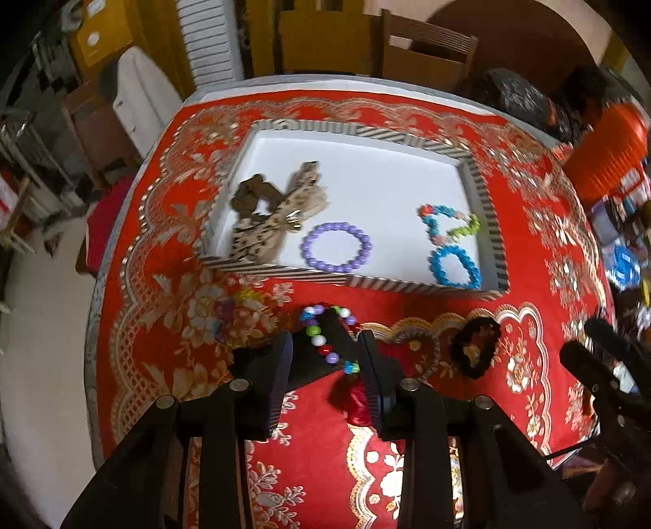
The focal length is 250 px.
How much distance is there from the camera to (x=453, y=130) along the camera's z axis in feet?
1.278

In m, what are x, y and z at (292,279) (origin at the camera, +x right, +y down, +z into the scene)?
(-0.033, 0.006, 0.246)

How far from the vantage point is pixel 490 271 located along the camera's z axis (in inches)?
9.94

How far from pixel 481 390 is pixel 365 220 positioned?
239mm

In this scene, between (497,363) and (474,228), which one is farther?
(474,228)

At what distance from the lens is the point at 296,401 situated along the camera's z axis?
0.208 metres

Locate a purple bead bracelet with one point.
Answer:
(336, 253)

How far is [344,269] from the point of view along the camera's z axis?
0.255 m

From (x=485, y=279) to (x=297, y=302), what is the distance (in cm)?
22.0

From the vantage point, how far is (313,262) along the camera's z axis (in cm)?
25.5

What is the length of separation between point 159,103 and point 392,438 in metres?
0.983

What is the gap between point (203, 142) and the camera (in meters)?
0.339

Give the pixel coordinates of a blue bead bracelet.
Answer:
(455,267)

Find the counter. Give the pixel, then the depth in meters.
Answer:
(162, 308), 0.233 meters

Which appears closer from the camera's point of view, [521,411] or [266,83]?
[521,411]

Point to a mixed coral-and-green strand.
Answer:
(449, 222)

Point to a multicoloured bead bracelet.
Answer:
[326,338]

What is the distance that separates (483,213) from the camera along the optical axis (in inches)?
10.99

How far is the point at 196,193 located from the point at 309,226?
16.9 centimetres

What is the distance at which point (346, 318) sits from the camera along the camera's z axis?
236 millimetres

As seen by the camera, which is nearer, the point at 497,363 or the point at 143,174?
the point at 497,363

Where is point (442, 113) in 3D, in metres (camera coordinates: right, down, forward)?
(0.249, -0.342, 0.414)

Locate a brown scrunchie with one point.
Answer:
(277, 216)
